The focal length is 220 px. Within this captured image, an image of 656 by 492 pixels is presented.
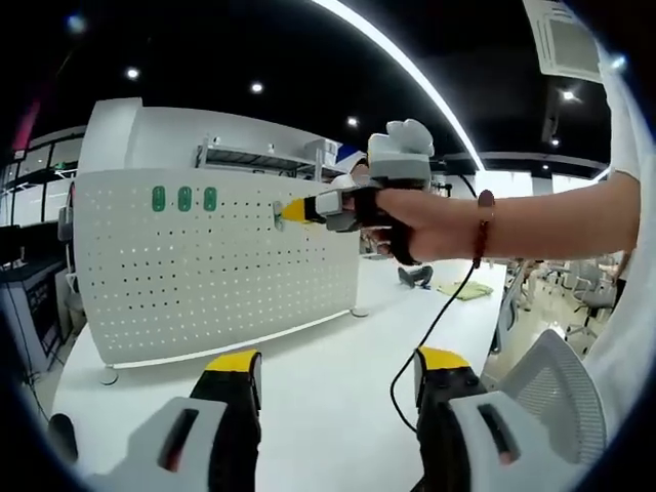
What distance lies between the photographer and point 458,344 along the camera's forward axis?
16.79 inches

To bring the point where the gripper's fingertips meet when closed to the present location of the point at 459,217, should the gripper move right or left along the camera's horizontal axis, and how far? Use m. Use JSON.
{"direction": "right", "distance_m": 0.111}

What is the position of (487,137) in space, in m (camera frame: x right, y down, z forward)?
(3.139, -2.309, 3.122)

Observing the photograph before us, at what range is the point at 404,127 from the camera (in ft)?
0.614

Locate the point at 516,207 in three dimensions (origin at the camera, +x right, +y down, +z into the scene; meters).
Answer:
(0.162, -0.039, 0.138)

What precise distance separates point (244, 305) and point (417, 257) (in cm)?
36.5

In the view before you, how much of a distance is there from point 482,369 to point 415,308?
1.205ft

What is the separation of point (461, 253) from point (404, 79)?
3085mm

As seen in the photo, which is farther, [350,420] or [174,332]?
[174,332]

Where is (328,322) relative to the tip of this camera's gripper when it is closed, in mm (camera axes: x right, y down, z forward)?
(-10, 147, 458)

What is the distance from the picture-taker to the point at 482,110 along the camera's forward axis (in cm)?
230.0

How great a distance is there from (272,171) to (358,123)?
1884 millimetres

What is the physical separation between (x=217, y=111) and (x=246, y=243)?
2.932 meters

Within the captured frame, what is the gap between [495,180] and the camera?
4260mm

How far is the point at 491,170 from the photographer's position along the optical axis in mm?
4314

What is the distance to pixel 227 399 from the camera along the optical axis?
0.061 meters

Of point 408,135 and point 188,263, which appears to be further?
point 188,263

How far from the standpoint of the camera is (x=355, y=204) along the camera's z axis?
0.700 ft

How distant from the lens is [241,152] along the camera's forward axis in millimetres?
2031

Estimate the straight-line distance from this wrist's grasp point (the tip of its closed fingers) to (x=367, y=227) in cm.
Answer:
15.0

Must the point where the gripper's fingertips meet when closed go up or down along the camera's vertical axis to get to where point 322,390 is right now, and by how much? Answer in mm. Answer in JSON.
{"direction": "down", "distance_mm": 183}

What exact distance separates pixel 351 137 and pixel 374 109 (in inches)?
37.81

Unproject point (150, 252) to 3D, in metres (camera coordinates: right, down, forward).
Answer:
(-0.319, 0.002, 0.279)

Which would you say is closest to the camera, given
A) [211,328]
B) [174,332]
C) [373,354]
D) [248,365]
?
[248,365]

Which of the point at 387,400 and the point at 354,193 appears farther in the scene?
the point at 387,400

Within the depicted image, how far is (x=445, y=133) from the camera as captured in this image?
11.326ft

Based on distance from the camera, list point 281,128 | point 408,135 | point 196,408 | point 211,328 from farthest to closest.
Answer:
point 281,128
point 211,328
point 408,135
point 196,408
